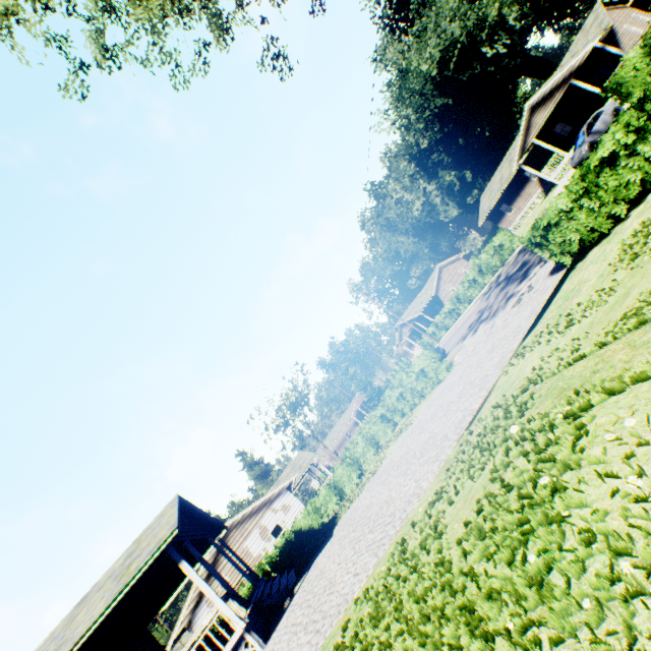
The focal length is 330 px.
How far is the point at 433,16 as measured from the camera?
4138 cm

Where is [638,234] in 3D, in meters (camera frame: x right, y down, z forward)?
(7.14, -2.08, 7.43)

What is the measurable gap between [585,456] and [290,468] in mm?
41134

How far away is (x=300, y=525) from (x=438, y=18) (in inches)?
2324

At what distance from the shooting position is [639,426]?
2.50 meters

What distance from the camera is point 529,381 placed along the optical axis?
20.3 feet

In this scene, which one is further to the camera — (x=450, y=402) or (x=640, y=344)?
(x=450, y=402)

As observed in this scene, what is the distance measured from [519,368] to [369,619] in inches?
244

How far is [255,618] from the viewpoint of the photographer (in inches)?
452

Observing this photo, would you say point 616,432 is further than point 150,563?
No

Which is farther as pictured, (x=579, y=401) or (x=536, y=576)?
(x=579, y=401)

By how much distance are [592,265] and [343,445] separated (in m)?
72.1

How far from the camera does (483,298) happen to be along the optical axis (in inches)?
1143

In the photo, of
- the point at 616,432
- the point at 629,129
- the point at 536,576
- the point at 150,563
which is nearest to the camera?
the point at 536,576

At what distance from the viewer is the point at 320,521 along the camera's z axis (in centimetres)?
2300

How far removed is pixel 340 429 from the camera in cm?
7681

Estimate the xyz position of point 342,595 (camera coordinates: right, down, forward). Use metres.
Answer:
(0.35, 5.65, 6.81)

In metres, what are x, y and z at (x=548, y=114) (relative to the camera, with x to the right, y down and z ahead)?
(20.37, -19.26, 29.70)

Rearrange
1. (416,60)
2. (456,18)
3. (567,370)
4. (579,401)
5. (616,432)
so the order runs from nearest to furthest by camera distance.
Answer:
(616,432), (579,401), (567,370), (456,18), (416,60)

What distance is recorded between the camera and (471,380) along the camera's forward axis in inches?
455

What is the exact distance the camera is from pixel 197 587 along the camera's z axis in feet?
73.9

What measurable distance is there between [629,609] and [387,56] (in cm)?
6887

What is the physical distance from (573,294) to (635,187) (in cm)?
320
